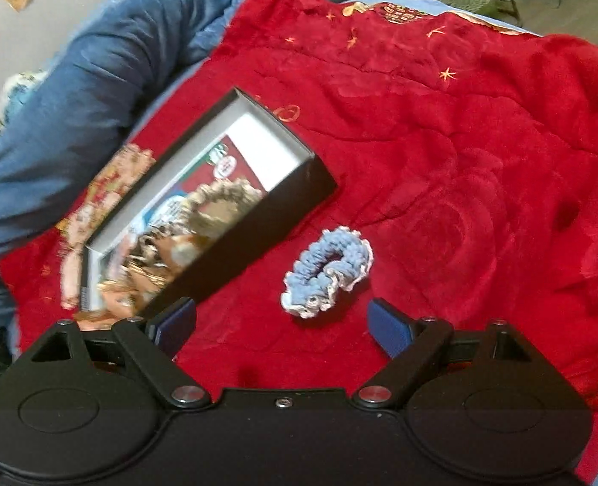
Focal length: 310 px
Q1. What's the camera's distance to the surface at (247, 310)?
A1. About 23.8 centimetres from the camera.

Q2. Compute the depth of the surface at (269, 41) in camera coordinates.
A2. Looks like 49.7 centimetres.

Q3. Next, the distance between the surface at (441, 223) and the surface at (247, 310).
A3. approx 15.3 centimetres

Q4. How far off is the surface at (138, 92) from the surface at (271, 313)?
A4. Just about 74.3 centimetres.

